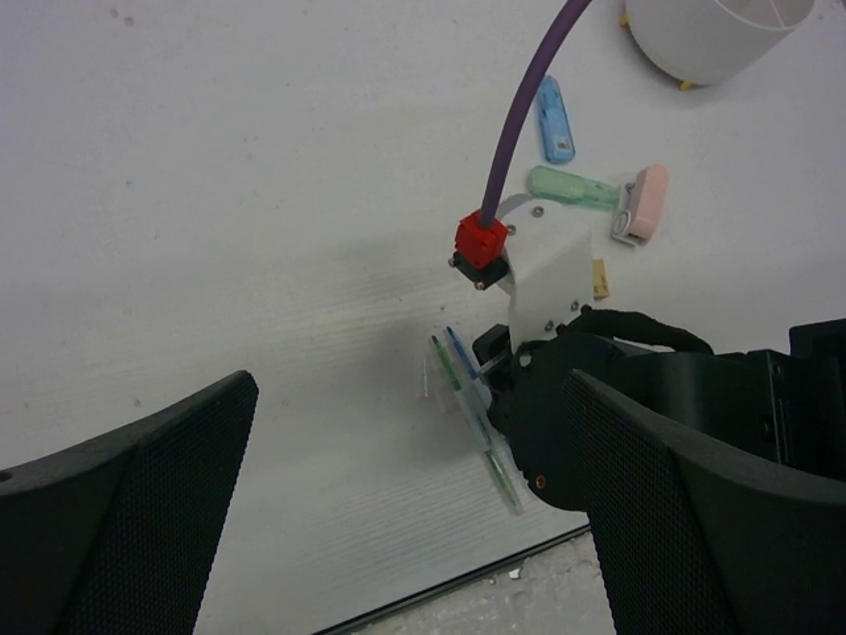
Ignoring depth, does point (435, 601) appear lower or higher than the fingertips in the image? lower
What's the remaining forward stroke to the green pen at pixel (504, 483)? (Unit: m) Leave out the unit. 0.083
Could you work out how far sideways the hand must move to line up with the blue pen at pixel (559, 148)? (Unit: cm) 12.2 right
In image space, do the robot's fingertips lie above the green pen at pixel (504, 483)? yes
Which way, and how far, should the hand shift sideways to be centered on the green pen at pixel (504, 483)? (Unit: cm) 6.3 right
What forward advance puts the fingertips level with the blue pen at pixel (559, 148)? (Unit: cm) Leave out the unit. 32.7
